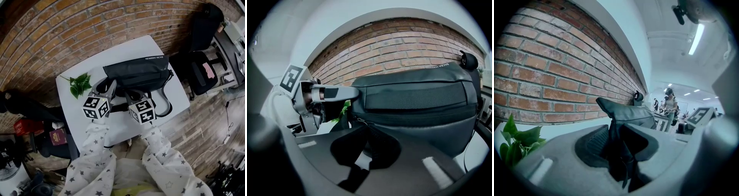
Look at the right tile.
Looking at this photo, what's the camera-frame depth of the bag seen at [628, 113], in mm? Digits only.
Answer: 127
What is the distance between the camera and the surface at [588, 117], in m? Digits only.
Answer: 0.373
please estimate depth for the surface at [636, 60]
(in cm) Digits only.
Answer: 57.7
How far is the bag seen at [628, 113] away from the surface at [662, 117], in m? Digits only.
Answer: 1.365
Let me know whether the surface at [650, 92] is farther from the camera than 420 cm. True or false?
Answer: False.
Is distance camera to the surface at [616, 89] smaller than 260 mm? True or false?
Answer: False.
